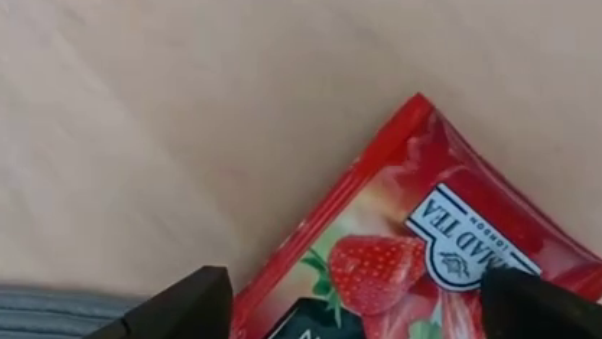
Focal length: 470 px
measured depth of the red tea sachet seen at (415, 300) (millimetres)	95
measured depth of point (214, 336) (millimetres)	89
measured depth of point (368, 253) (millimetres)	94
measured depth of point (465, 157) (millimetres)	90
measured depth of point (9, 189) (millimetres)	94
measured depth of point (540, 244) (millimetres)	93
point (407, 163) range from camera (millimetres)	90
point (211, 305) camera distance (millimetres)	87
